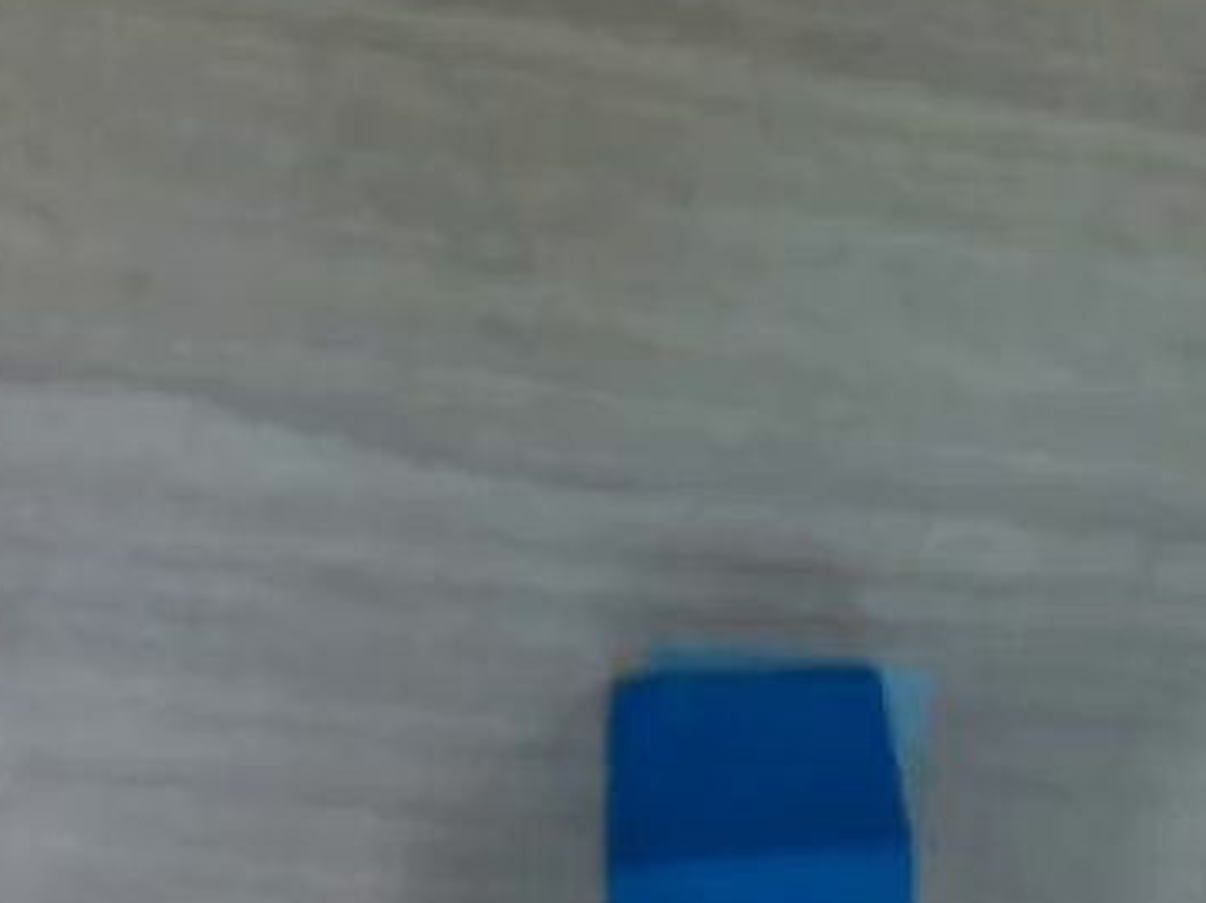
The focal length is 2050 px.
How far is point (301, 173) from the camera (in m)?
0.168
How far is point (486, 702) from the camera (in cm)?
19.0
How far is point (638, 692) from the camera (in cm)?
18.8
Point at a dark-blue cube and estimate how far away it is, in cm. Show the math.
Location: (763, 850)
Opposite edges: (611, 880), (911, 872)
Size in pixels = √((911 − 611)² + (880 − 872)²) = 300 px
Physical size ≈ 2.4 cm
Distance from the camera = focal length × physical size ÷ size in pixels = 2050 × 2.4 ÷ 300 = 16.4 cm
